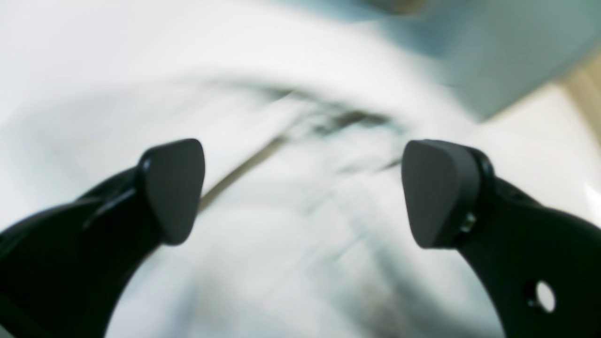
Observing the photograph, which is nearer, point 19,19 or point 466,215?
point 466,215

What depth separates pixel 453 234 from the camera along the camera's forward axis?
0.236 ft

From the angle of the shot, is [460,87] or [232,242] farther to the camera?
[460,87]

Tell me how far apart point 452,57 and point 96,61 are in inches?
23.06

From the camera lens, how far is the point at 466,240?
0.071m

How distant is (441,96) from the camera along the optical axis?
0.470 m

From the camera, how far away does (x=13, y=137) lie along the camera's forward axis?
16.5cm

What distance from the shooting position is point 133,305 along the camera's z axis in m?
0.157

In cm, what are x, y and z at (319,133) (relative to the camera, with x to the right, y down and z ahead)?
(1.5, -4.3, 29.1)

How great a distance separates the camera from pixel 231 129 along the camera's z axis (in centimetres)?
24.4

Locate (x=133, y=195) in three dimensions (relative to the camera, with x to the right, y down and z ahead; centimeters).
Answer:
(-4.3, 0.6, 6.3)

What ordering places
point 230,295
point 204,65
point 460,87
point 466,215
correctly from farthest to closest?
1. point 460,87
2. point 204,65
3. point 230,295
4. point 466,215

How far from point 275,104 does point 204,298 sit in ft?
0.648

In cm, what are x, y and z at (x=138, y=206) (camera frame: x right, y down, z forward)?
(-4.3, 0.9, 6.5)

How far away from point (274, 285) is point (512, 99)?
0.505 m

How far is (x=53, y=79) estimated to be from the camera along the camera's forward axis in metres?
0.193

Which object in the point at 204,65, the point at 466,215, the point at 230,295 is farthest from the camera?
the point at 204,65

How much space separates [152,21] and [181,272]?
0.251 m

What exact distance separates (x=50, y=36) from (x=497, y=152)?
0.607 metres

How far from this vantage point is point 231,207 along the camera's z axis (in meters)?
0.210

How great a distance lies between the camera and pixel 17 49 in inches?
7.53

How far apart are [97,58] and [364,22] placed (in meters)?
0.431

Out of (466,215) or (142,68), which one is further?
(142,68)
